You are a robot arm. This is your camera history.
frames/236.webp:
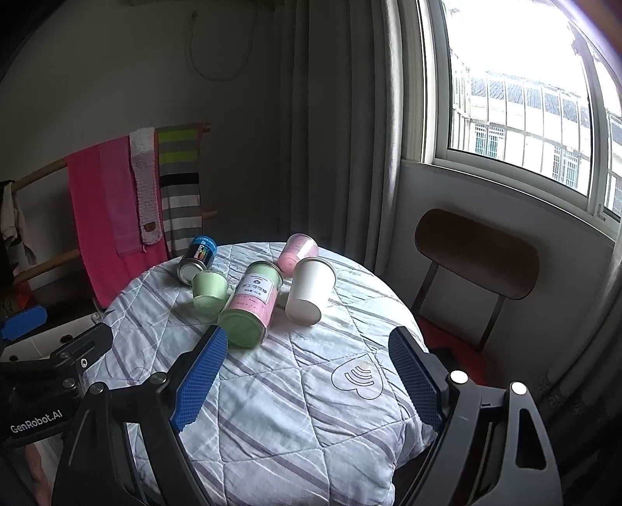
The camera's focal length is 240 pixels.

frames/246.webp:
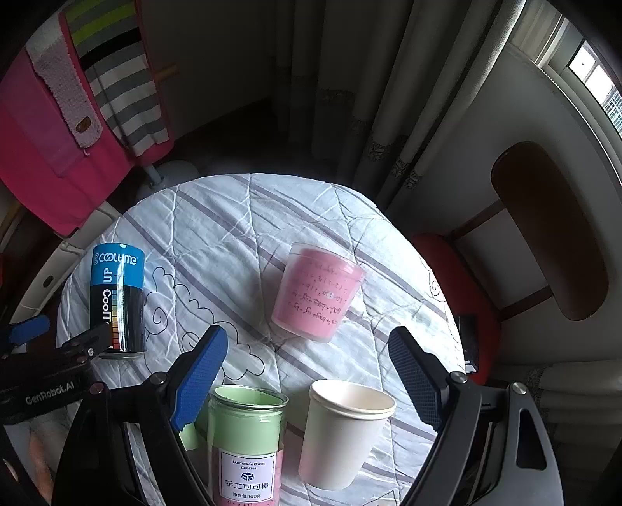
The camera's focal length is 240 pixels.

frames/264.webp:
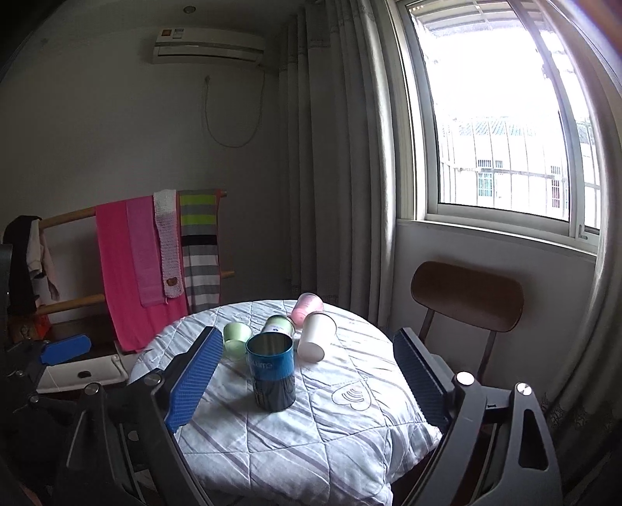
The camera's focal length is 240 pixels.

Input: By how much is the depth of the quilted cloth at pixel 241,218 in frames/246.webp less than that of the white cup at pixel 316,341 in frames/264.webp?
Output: 6.5 inches.
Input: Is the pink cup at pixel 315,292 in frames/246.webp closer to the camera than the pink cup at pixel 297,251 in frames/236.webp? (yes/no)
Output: Yes.
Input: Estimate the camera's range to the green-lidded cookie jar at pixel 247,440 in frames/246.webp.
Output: ~5.5 inches.
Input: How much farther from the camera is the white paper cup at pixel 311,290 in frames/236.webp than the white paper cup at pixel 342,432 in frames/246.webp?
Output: 7.6 inches.
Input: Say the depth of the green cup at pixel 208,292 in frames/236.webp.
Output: ~13.3 inches.
